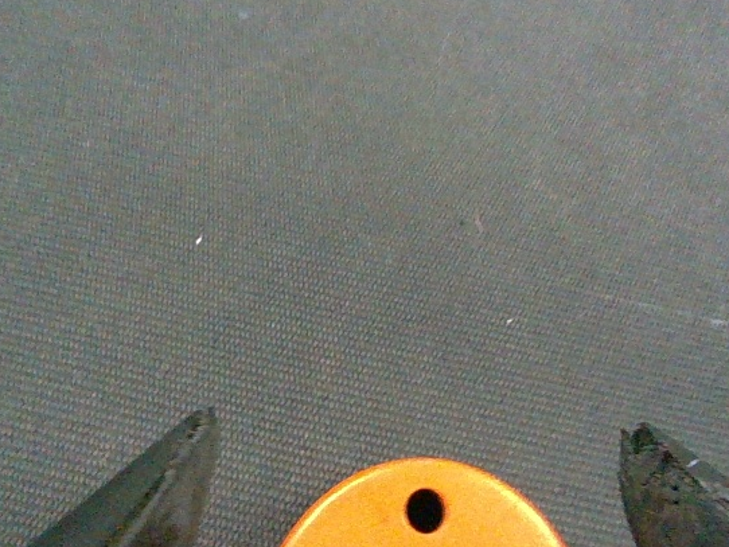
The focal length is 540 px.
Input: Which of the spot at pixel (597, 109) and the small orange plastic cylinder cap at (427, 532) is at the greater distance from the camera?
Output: spot at pixel (597, 109)
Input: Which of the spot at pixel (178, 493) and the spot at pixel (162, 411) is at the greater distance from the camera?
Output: spot at pixel (162, 411)
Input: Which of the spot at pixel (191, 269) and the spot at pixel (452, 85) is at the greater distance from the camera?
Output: spot at pixel (452, 85)
